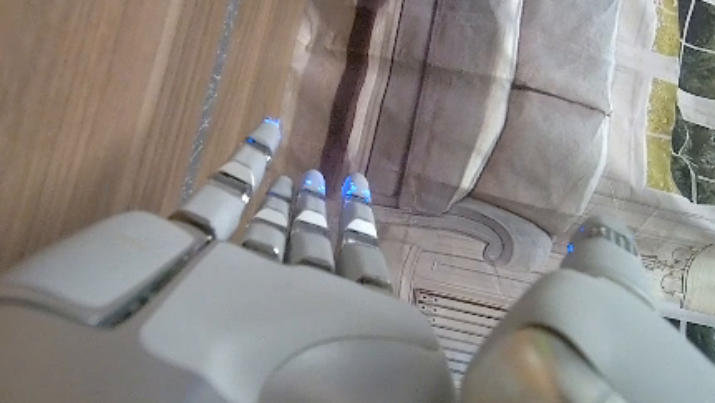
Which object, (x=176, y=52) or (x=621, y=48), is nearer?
(x=176, y=52)

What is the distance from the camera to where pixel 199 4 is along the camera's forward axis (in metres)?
0.232

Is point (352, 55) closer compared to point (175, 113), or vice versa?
point (175, 113)

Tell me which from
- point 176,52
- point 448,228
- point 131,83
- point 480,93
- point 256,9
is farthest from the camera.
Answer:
point 448,228

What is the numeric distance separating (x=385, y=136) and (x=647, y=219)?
0.385 m

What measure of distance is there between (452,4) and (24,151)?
0.518m

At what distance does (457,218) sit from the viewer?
1.751 feet

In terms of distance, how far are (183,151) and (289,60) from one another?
0.935ft

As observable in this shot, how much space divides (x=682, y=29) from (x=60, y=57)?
2.718 ft

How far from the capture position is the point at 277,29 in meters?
0.421

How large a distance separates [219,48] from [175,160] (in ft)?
0.291

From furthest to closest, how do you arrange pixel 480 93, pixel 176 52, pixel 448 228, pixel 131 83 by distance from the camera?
pixel 448 228, pixel 480 93, pixel 176 52, pixel 131 83

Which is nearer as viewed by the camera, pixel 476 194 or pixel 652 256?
pixel 476 194

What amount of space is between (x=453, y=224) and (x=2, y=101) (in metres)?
0.496

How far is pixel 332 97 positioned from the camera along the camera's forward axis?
521 mm

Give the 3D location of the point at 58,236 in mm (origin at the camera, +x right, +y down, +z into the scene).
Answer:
(-130, 14, 161)

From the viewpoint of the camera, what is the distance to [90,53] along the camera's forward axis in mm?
151

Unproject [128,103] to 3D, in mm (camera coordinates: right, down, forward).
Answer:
(-118, -47, 187)

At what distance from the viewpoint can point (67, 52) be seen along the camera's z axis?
0.458 feet

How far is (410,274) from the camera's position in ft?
1.842

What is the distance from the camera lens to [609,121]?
0.507 m

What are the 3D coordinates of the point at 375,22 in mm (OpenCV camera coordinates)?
(25, -238, 519)

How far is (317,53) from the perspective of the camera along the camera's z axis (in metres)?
0.532
